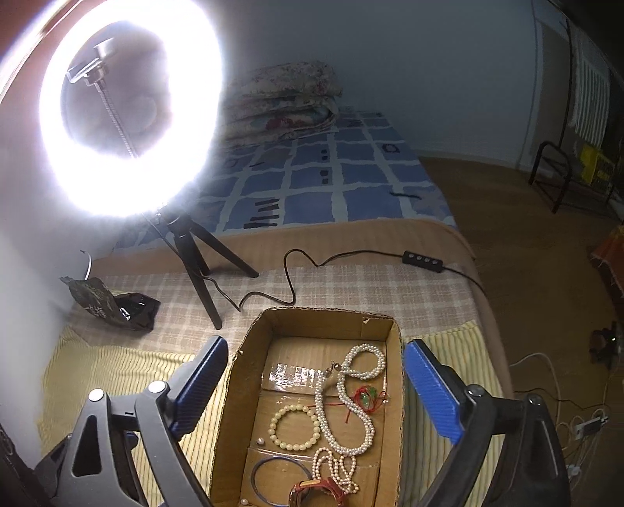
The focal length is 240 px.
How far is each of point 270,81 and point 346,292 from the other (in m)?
0.818

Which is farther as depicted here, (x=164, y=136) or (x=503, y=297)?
(x=503, y=297)

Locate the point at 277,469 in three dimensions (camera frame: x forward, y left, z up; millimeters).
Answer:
(204, 41, -227)

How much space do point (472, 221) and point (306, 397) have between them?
104.5cm

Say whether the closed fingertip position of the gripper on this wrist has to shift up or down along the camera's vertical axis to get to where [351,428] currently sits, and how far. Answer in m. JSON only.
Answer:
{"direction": "down", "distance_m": 0.144}

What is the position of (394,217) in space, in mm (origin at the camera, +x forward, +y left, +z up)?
(478, -170, 113)

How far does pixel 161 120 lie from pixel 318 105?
79.9 cm

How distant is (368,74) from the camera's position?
973 millimetres

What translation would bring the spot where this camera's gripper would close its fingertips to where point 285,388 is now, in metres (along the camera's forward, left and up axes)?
(0.142, 0.037, -0.108)

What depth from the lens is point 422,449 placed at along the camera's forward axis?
19.9 centimetres

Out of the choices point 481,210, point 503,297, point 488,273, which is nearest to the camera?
point 503,297

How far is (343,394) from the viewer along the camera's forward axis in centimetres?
25.3

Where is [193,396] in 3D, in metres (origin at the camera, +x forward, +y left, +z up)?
(0.073, 0.045, -0.047)

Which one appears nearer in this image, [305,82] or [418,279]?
[418,279]

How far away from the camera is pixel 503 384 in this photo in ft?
0.742

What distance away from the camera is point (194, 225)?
0.980 ft

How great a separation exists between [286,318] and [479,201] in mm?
1220

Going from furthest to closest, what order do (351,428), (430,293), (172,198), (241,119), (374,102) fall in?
(374,102) > (241,119) > (430,293) > (172,198) > (351,428)

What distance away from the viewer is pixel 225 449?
7.45 inches

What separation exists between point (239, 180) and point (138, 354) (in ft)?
1.870

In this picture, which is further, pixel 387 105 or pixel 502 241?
pixel 387 105

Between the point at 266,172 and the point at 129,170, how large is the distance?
54.2cm

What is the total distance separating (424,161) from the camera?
127.6cm

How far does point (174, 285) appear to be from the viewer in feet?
1.380

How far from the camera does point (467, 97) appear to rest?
0.956 meters

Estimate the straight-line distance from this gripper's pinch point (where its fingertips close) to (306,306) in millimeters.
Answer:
226

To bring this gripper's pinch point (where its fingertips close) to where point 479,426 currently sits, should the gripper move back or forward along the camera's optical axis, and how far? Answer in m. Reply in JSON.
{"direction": "back", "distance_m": 0.079}
